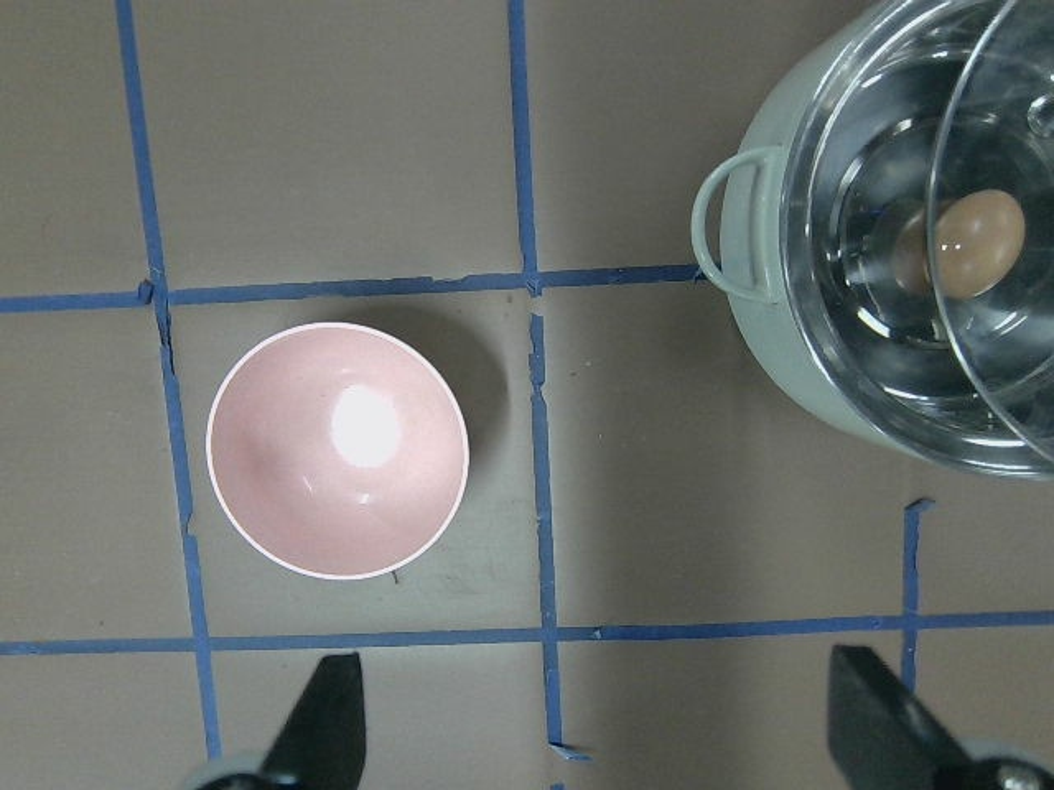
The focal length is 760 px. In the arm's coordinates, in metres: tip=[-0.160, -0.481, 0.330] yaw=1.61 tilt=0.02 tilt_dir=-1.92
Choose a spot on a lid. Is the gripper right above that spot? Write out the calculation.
Lid: at (990, 190)
Spot straight below the gripper: (566, 432)
Offset right in the picture ≈ 0.220 m
Offset up in the picture ≈ 0.135 m
Picture right, in the arm's axes = (cos(yaw), sin(yaw)) = (cos(1.61), sin(1.61)) = (-0.039, 0.999)
Picture up, in the arm's axes = (-sin(yaw), cos(yaw)) = (-0.999, -0.039)
Move = offset right * picture right + offset up * picture up = 0.220 * (-0.039, 0.999) + 0.135 * (-0.999, -0.039) = (-0.143, 0.215) m
New position = tip + move = (-0.160, -0.481) + (-0.143, 0.215) = (-0.303, -0.266) m
Length of the move = sqrt((-0.143)^2 + 0.215^2) = 0.258 m
Lined up (within 0.02 m)? 0.258 >= 0.02, so no
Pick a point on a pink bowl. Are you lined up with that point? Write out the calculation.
Pink bowl: at (338, 436)
Spot straight below the gripper: (566, 432)
Offset right in the picture ≈ -0.148 m
Offset up in the picture ≈ 0.000 m
Picture right, in the arm's axes = (cos(yaw), sin(yaw)) = (cos(1.61), sin(1.61)) = (-0.039, 0.999)
Picture up, in the arm's axes = (-sin(yaw), cos(yaw)) = (-0.999, -0.039)
Move = offset right * picture right + offset up * picture up = -0.148 * (-0.039, 0.999) + 0.000 * (-0.999, -0.039) = (0.006, -0.148) m
New position = tip + move = (-0.160, -0.481) + (0.006, -0.148) = (-0.154, -0.629) m
Length of the move = sqrt(0.006^2 + (-0.148)^2) = 0.148 m
Lined up (within 0.02 m)? 0.148 >= 0.02, so no
